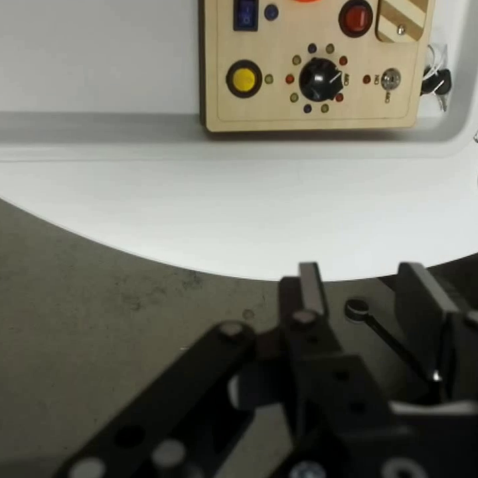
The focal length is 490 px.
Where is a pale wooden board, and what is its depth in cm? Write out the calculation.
Location: (305, 25)
Edges: (205, 66), (424, 66)
Apparent size = 424 - 205 = 219 px
Actual size ≈ 14.5 cm
Distance = focal length × actual size / apparent size = 490 × 14.5 / 219 = 32.4 cm
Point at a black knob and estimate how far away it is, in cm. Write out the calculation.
Location: (320, 78)
Edges: (304, 65), (335, 96)
Apparent size = √((335 - 304)² + (96 - 65)²) = 44 px
Actual size ≈ 2.8 cm
Distance = focal length × actual size / apparent size = 490 × 2.8 / 44 = 31.2 cm
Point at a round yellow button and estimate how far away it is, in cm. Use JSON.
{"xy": [243, 81], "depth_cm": 30.6}
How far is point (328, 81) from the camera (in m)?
0.31
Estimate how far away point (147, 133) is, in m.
0.32
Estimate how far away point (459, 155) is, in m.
0.40
